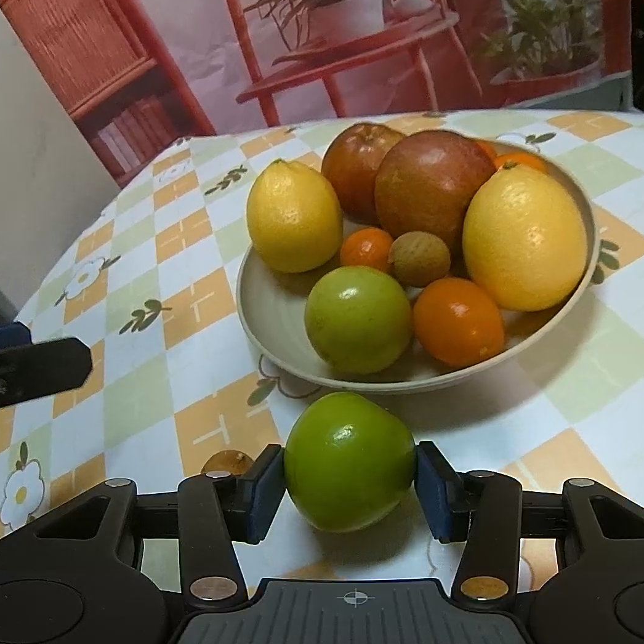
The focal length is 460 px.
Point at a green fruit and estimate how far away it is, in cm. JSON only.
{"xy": [348, 464], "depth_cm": 12.3}
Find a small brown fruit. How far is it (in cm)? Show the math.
Pixel: (417, 255)
Edge pixels: (392, 266), (448, 250)
Span in the image = sqrt((448 - 392)^2 + (266 - 250)^2) = 58 px
Actual span: about 2.6 cm
Depth = focal length * actual span / span in the image = 460 * 2.6 / 58 = 20.6 cm
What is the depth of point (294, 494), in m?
0.13
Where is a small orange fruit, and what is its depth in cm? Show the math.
Pixel: (458, 325)
Edge pixels: (438, 280), (475, 363)
Span in the image = sqrt((475 - 438)^2 + (363 - 280)^2) = 91 px
Actual span: about 3.9 cm
Depth = focal length * actual span / span in the image = 460 * 3.9 / 91 = 19.7 cm
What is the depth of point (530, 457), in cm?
17.0
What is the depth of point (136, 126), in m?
0.70
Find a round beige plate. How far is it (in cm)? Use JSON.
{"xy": [270, 297], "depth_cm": 26.3}
